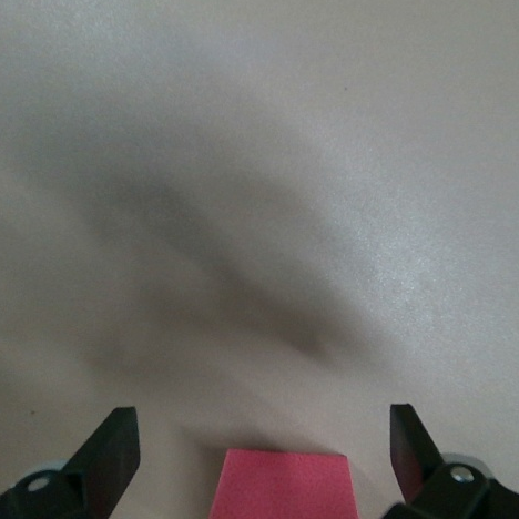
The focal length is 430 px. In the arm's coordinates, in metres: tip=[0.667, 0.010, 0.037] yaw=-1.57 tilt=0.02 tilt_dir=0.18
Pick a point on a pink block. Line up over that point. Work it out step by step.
Pink block: pixel (262, 485)
Where the gripper would land: (270, 371)
Offset right in the picture ≈ -0.002 m
Offset up in the picture ≈ -0.042 m
Picture right, in the arm's axes = (cos(yaw), sin(yaw)) = (cos(-1.57), sin(-1.57)) = (0.001, -1.000)
Picture up, in the arm's axes = (-sin(yaw), cos(yaw)) = (1.000, 0.001)
Move = offset right · picture right + offset up · picture up = -0.002 · (0.001, -1.000) + (-0.042) · (1.000, 0.001) = (-0.042, 0.002) m
Target = tip + move = (0.667, 0.010) + (-0.042, 0.002) = (0.625, 0.012) m
Length of the move = √((-0.042)² + 0.002²) = 0.042 m
Lined up before moving (within 0.02 m)? 0.042 ≥ 0.02, so no
